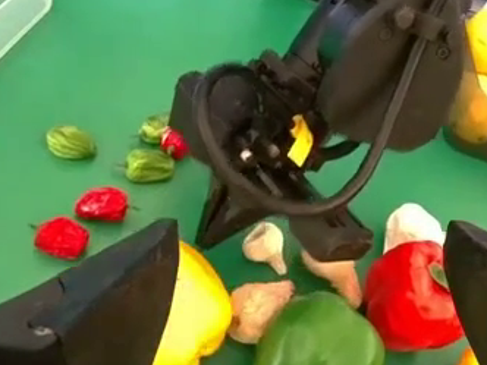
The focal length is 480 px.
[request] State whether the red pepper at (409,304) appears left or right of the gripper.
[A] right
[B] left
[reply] A
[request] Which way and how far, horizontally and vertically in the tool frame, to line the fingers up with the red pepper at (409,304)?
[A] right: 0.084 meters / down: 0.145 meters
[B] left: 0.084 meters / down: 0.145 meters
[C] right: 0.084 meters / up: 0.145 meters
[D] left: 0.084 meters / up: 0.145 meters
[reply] A
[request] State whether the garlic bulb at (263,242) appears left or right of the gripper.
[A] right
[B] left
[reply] B
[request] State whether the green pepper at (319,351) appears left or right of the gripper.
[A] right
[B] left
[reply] A
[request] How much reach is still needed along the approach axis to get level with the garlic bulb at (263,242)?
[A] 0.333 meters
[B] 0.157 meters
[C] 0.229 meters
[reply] C
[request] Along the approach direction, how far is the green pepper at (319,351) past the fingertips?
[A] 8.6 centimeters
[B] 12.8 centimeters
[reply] B
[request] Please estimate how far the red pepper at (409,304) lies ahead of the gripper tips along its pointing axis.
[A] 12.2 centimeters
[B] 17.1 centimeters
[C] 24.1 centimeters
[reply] B
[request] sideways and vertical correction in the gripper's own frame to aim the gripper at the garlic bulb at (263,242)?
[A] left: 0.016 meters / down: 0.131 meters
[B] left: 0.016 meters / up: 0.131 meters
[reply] A
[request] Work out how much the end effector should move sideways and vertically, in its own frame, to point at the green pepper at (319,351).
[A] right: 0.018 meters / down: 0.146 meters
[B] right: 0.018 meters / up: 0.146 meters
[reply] A
